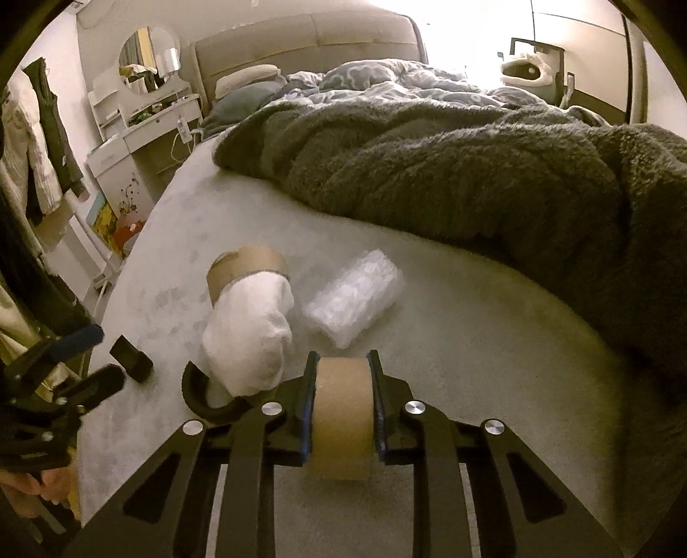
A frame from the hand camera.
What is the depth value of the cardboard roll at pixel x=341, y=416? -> about 80 mm
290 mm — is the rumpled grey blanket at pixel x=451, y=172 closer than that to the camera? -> yes
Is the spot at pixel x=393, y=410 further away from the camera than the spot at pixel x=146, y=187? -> no
